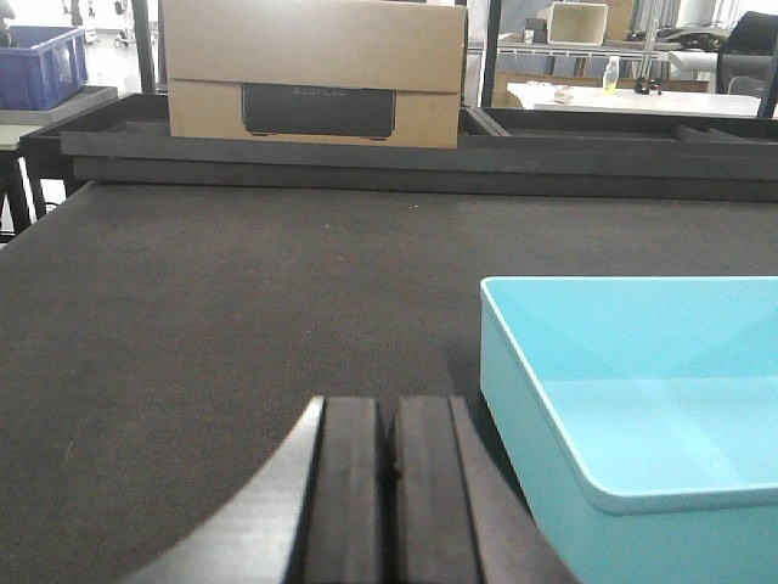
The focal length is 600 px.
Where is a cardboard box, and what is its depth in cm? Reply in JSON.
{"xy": [333, 72], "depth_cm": 94.2}
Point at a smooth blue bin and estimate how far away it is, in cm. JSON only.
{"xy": [630, 388], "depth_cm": 53.1}
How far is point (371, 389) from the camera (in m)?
0.514
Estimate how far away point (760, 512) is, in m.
0.305
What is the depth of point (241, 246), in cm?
77.3
